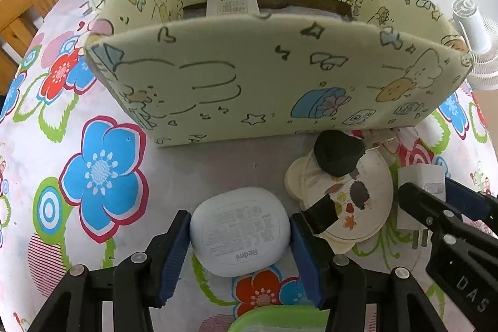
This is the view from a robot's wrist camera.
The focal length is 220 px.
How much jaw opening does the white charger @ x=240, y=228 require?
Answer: 50 mm.
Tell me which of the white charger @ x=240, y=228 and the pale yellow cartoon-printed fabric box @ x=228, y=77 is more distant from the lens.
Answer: The white charger.
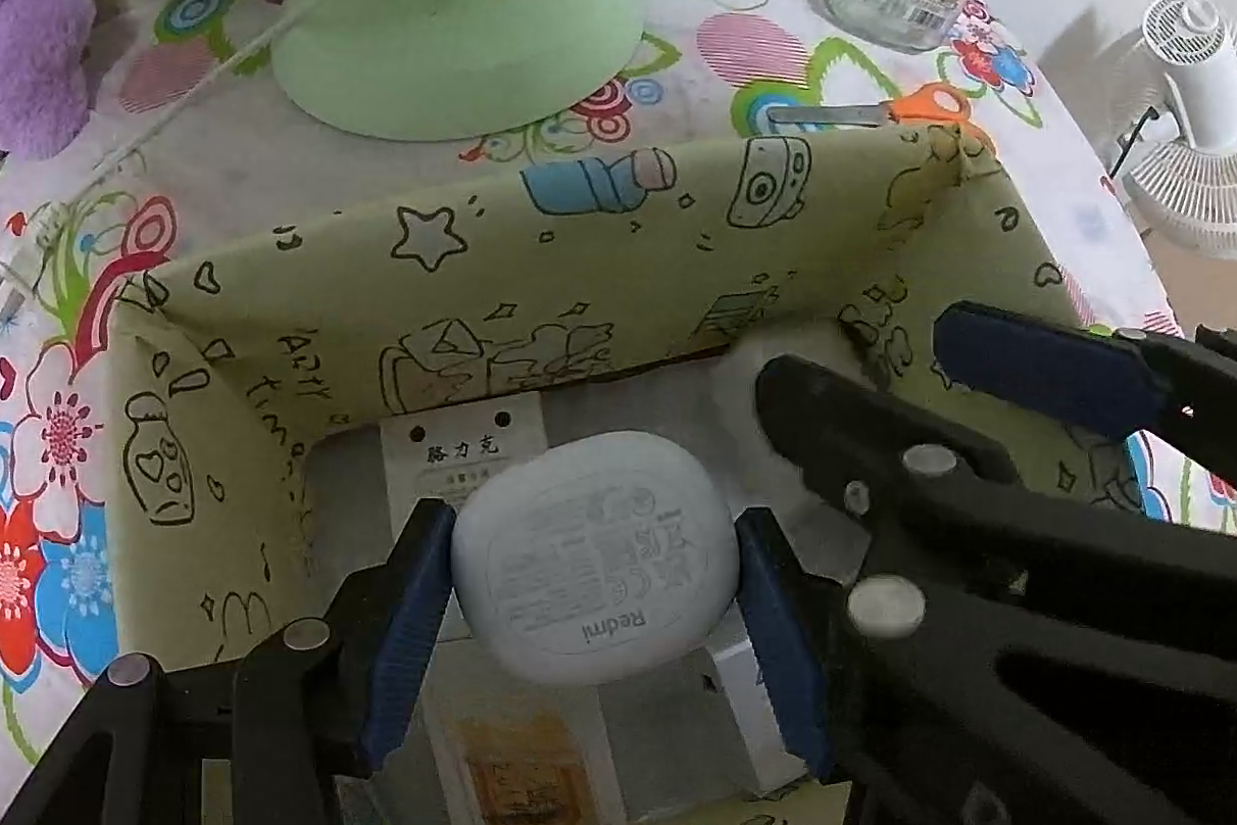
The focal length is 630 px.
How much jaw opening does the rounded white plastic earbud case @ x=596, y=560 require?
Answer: 50 mm.
